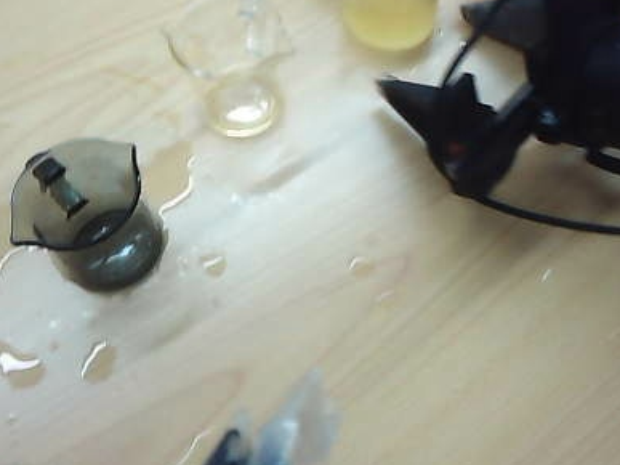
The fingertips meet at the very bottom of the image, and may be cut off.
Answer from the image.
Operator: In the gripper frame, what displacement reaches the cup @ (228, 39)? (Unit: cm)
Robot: It's 5.1 cm to the left, 7.1 cm down and 37.4 cm forward.
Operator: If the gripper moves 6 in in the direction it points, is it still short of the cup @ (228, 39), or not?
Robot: yes
